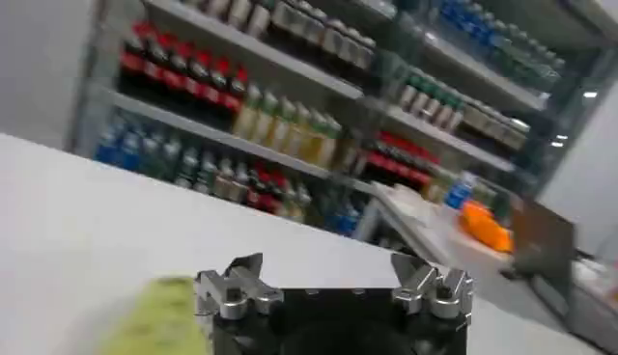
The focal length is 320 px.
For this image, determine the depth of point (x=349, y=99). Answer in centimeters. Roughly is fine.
142 cm.

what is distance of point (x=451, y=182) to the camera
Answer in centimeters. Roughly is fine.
160 cm.

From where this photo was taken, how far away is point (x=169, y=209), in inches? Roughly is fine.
19 in.

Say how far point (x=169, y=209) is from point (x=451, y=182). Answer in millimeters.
1462 mm.

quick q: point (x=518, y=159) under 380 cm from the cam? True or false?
True.

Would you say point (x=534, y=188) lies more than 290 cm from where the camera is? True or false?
False.

